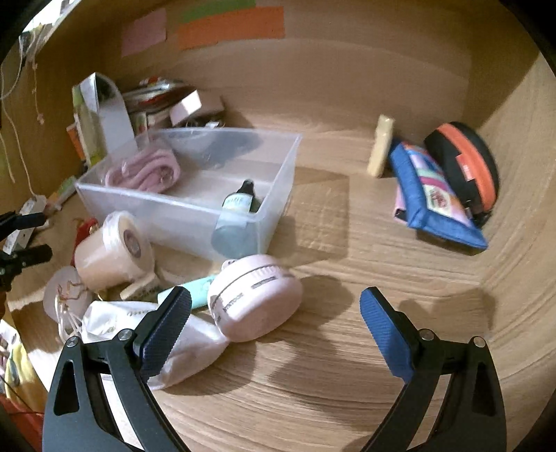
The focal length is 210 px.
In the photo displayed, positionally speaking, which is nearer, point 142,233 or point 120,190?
point 120,190

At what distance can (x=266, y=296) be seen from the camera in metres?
0.113

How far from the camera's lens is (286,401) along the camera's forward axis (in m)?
0.112

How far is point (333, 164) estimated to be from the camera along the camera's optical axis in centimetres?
33.6

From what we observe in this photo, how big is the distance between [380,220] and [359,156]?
15.9 centimetres

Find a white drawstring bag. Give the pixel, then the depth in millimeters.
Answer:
(194, 346), 111 millimeters

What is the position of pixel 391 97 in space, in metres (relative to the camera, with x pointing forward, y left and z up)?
(0.254, -0.185, 0.211)

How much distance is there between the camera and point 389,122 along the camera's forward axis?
0.792ft

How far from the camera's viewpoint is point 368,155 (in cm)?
33.7

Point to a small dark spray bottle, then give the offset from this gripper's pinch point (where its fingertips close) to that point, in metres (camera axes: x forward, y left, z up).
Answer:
(239,201), offset (0.063, 0.033, 0.063)

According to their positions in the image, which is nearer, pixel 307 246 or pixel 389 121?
pixel 307 246

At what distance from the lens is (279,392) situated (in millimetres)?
118

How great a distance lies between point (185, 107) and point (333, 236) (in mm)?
305

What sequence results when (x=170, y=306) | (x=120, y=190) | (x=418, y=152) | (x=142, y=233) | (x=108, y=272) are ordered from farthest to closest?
(x=418, y=152)
(x=142, y=233)
(x=120, y=190)
(x=108, y=272)
(x=170, y=306)

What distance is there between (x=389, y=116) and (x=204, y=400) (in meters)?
0.420

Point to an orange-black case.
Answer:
(465, 166)

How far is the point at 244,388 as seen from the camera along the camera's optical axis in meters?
0.119

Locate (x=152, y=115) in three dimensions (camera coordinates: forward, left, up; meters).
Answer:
(0.279, 0.206, 0.195)

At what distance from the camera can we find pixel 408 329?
6.8 cm

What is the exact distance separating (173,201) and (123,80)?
48.3cm

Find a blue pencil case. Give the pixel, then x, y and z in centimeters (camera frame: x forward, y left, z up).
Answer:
(434, 194), at (18.2, -17.2, 3.9)

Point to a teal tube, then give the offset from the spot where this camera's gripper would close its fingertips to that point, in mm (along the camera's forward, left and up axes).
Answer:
[201, 292], offset (31, 60, -13)

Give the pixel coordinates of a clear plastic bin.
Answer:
[278, 166]
